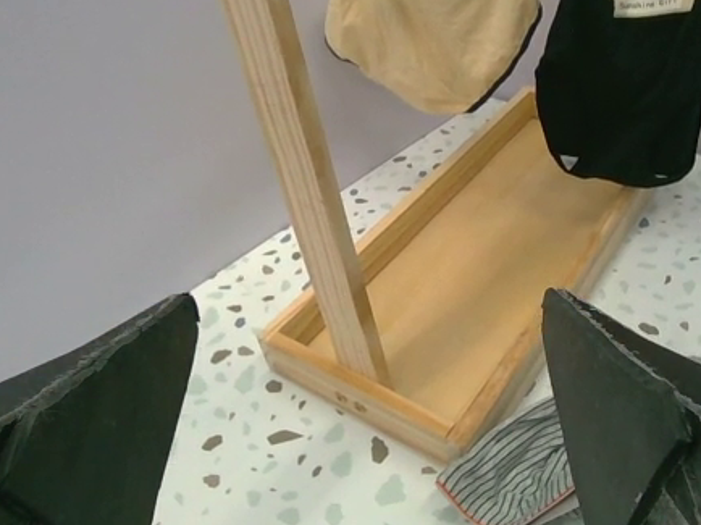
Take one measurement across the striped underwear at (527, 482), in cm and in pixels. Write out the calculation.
Actual span ≈ 7.9 cm
Endpoints: (488, 433), (556, 517)
Apparent span = √((556 − 488)² + (517 − 433)²) = 108 px
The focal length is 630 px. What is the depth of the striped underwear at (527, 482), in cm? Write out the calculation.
Depth = focal length × actual span ÷ apparent span = 630 × 7.9 ÷ 108 = 46.1 cm
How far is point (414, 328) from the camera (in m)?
0.65
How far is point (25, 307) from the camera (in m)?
0.63
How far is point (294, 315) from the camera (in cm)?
63.3
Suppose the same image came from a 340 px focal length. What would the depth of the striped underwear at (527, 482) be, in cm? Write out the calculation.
Depth = focal length × actual span ÷ apparent span = 340 × 7.9 ÷ 108 = 24.9 cm
